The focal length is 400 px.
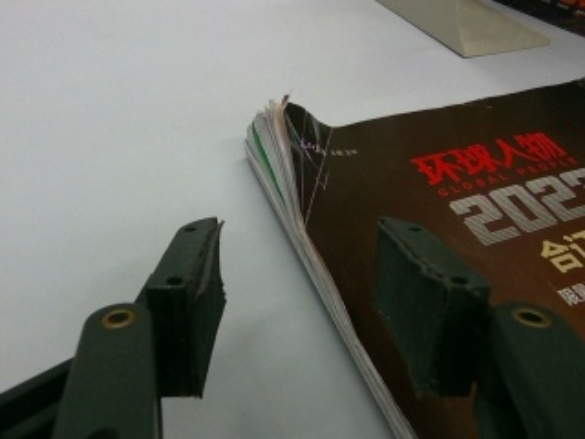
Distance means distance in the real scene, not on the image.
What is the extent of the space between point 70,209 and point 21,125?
66 millimetres

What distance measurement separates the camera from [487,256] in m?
0.149

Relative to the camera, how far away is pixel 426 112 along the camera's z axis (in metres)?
0.210

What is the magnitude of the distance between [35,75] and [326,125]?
16.2 centimetres

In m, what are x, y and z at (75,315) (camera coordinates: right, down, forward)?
(-0.069, 0.030, 0.121)

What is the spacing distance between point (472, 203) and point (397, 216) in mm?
34

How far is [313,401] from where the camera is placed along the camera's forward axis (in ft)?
0.369

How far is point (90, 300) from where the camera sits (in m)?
0.125

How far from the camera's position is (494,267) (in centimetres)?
14.6

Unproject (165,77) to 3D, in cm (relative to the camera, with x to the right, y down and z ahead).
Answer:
(-7.2, -8.0, 22.0)

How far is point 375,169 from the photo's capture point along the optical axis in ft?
0.576

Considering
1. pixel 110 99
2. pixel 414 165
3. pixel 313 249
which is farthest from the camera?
pixel 110 99

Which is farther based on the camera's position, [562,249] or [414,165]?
[414,165]

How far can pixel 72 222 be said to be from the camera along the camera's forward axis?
145 mm

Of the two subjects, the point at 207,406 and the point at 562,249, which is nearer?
the point at 207,406

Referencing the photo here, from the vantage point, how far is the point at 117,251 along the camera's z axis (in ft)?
0.455

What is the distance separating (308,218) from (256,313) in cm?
4.1

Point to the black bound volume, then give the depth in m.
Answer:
[521, 183], 0.177 m
